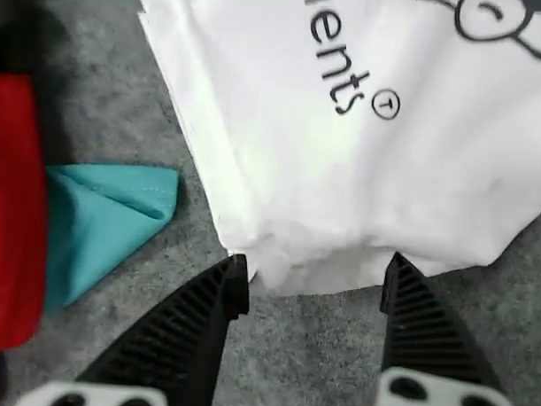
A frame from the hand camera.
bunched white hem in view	Yep
